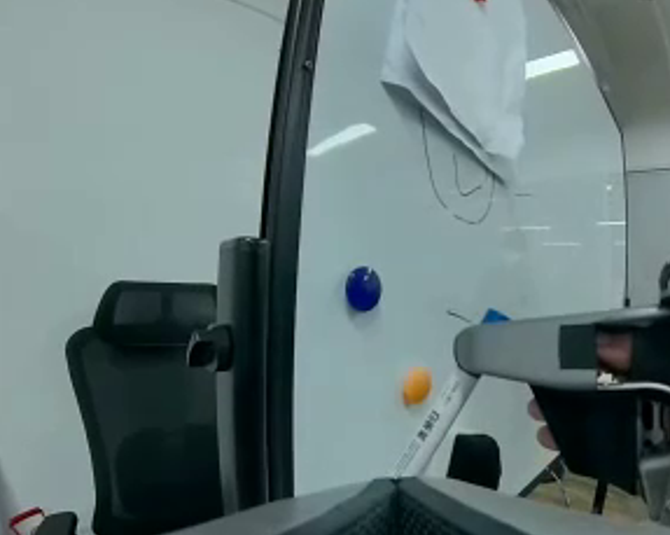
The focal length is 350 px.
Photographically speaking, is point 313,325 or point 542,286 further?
point 542,286

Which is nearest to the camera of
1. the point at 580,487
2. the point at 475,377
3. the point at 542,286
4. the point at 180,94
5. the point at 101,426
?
the point at 475,377

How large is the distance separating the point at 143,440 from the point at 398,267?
3.016 feet

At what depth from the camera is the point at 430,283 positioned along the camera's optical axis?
28.3 centimetres

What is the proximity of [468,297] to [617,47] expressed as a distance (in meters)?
3.500

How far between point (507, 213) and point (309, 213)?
0.867ft

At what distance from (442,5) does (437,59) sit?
0.075m

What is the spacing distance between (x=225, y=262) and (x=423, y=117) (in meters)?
0.204

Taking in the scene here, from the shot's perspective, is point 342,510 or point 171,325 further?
point 171,325

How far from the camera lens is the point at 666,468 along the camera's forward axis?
0.296 ft

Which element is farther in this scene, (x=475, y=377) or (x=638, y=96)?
(x=638, y=96)

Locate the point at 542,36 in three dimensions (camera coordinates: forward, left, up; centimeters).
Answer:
(48.6, -33.4, 40.4)

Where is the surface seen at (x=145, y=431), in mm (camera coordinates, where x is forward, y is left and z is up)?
(839, 514, -419)

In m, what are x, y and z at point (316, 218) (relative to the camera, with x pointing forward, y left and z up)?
(0.217, 0.012, 0.030)

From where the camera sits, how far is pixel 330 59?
0.225 meters

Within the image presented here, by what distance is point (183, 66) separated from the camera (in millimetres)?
1062

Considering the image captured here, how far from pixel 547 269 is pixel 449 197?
259 mm

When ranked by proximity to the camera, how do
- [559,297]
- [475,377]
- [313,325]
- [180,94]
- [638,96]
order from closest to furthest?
[475,377], [313,325], [559,297], [180,94], [638,96]

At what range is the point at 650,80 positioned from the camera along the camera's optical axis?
231.5 centimetres

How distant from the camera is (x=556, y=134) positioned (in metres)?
0.492

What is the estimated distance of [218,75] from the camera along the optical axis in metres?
1.132

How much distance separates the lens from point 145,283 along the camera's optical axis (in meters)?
0.901

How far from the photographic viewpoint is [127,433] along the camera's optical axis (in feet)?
2.672
